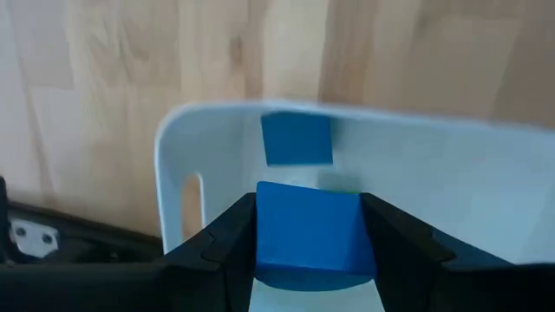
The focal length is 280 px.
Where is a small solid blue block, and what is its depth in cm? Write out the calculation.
Location: (296, 133)
Edge pixels: (264, 139), (330, 137)
Size in pixels = sqrt((330 - 264)^2 + (139 - 137)^2) = 66 px
Physical size ≈ 3.8 cm
Depth = focal length * physical size / size in pixels = 280 * 3.8 / 66 = 16.1 cm
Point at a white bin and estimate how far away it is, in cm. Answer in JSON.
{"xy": [463, 172], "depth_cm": 16.3}
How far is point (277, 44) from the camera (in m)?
0.167
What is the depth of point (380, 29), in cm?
15.1
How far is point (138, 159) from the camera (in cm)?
22.3
